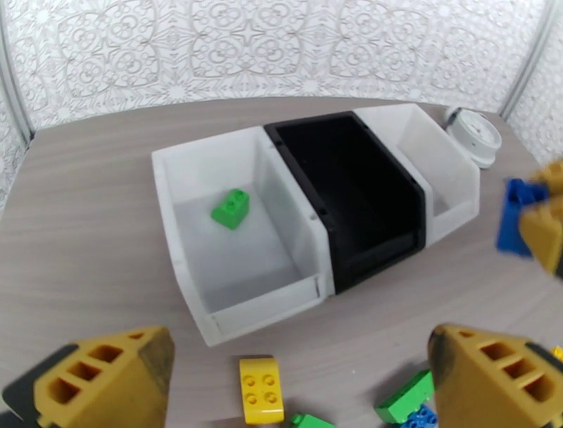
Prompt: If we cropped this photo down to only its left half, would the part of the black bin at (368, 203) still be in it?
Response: No

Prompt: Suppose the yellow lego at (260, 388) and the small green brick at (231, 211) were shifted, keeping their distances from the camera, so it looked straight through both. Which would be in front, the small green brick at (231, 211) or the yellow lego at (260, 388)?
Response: The yellow lego

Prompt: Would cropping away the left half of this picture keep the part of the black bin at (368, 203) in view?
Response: Yes

